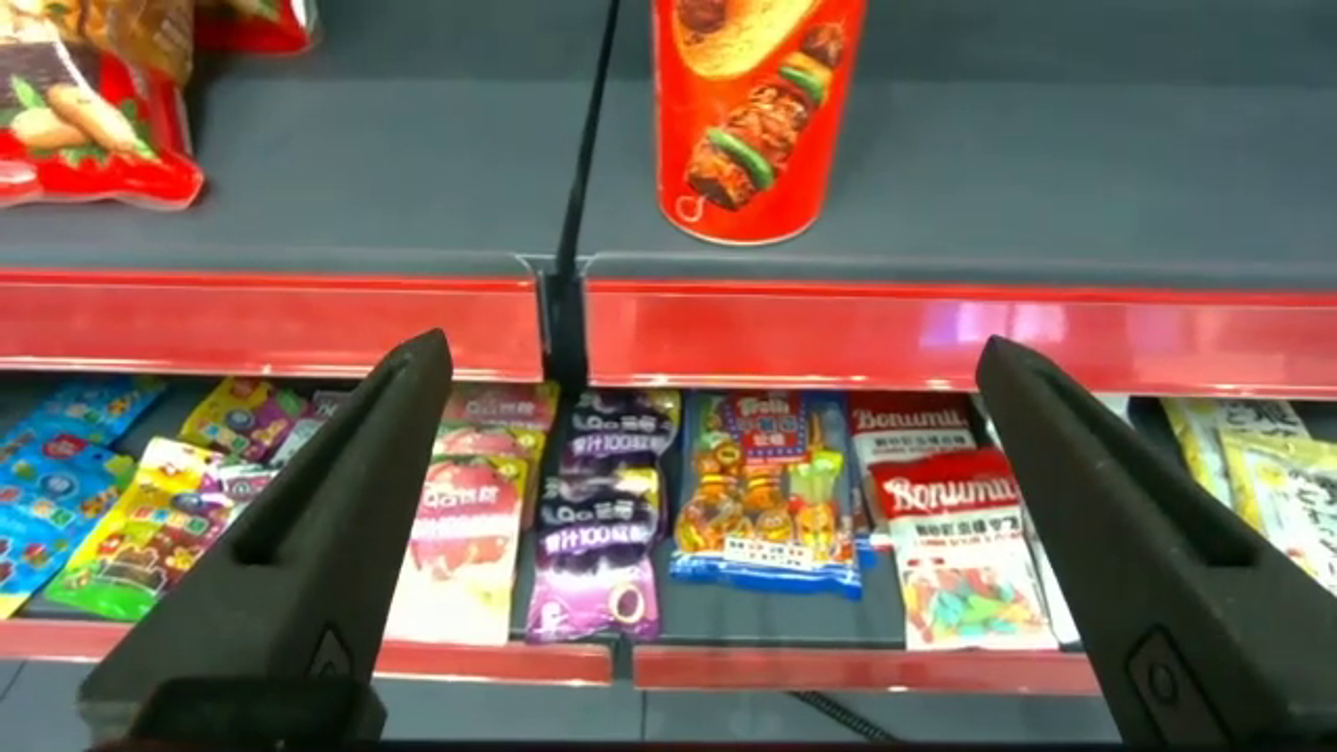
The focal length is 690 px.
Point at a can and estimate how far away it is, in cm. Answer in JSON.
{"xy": [755, 55], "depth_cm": 20.2}
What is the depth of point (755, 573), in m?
0.574
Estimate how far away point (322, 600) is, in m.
0.080
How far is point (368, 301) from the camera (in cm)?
25.4
